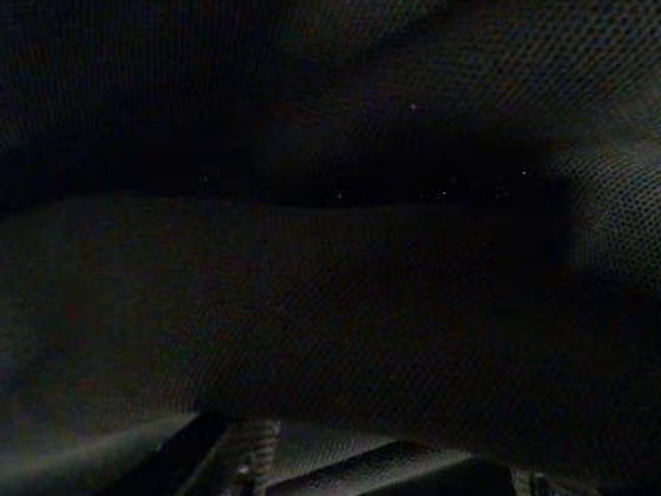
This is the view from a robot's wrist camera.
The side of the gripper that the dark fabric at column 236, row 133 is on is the left.
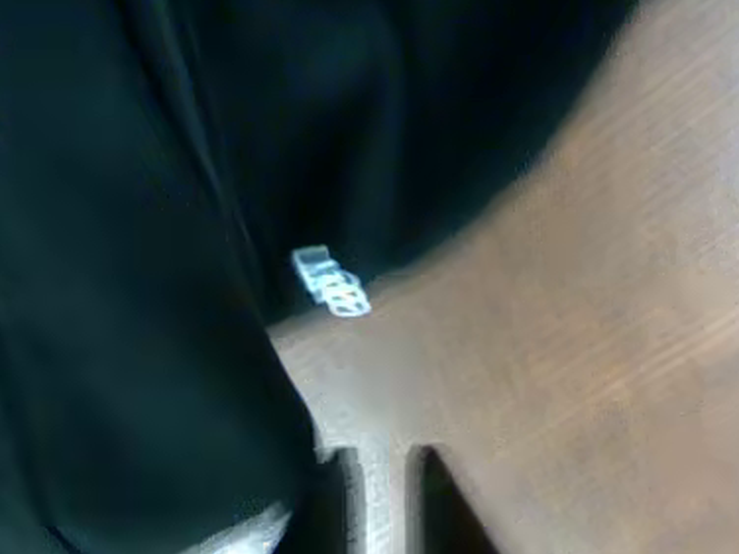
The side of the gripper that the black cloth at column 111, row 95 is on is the left.
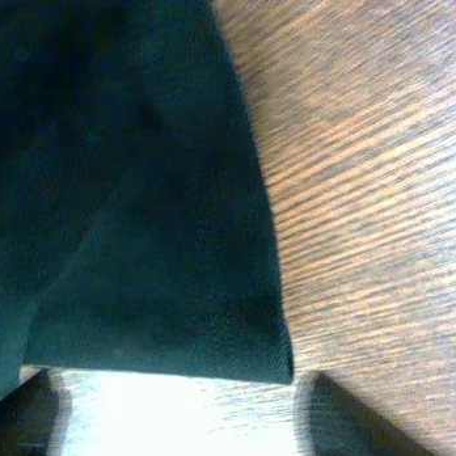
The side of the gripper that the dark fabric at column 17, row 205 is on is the left.
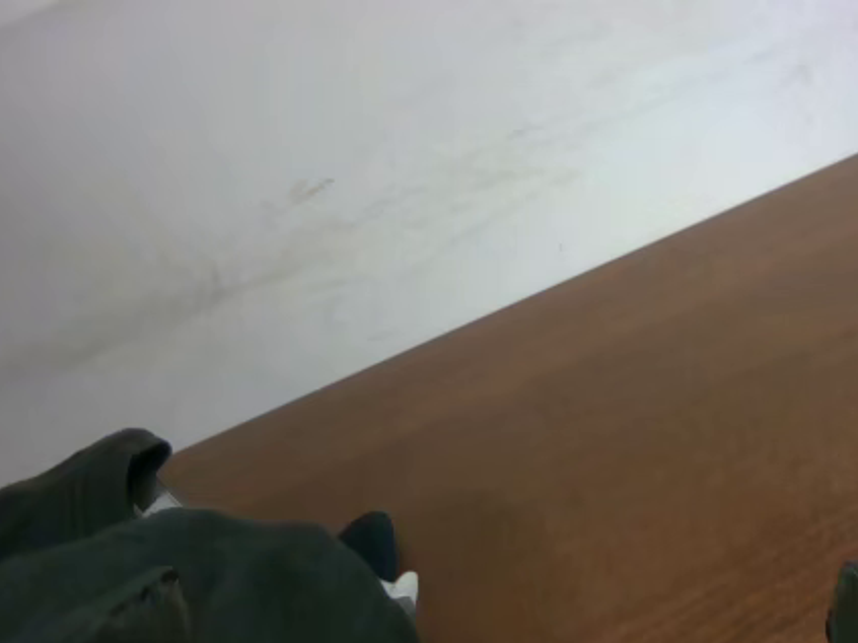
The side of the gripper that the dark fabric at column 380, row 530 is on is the left.
